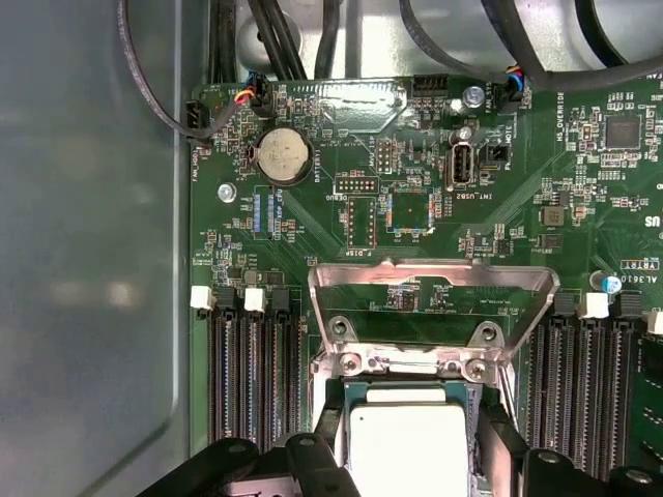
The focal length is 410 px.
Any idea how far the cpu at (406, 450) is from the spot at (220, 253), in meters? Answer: Best guess: 0.103 m.
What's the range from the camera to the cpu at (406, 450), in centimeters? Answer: The depth is 14.8 cm.
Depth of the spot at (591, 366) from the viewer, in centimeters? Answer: I'd say 14.5 cm.
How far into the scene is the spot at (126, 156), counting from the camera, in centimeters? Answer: Close to 13.1 cm.
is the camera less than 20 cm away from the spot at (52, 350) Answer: yes
